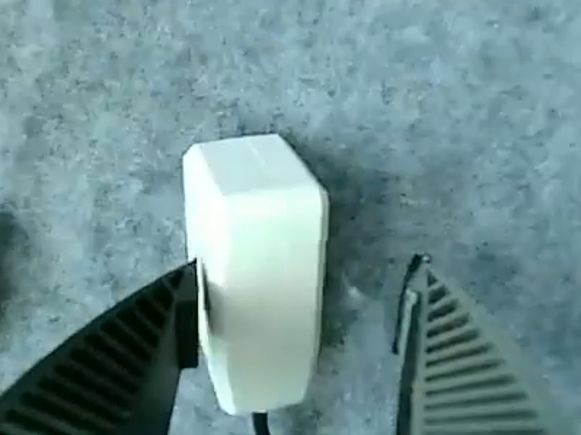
camera to the point at (182, 252) longer than camera to the point at (160, 32)? Write 1 for yes and 0 for no. Answer: 1
camera to the point at (172, 348) longer than camera to the point at (32, 319)? Write 1 for yes and 0 for no. Answer: 0
What distance is the point at (450, 115) from the camera at? Use a full sentence. Answer: The z-distance from the camera to the point at (450, 115) is 0.133m.
Distance of the point at (182, 252) relative to the point at (32, 319)? Use a full sentence. Answer: From the point at (32, 319) to the point at (182, 252) it is 0.042m.
Please report the distance between the lens and the point at (34, 80). Tell me briefly. Answer: The camera depth at the point at (34, 80) is 0.129m.
distance from camera to the point at (248, 104)? Use a full sentence. Answer: In camera coordinates, the point at (248, 104) has a depth of 0.132m.
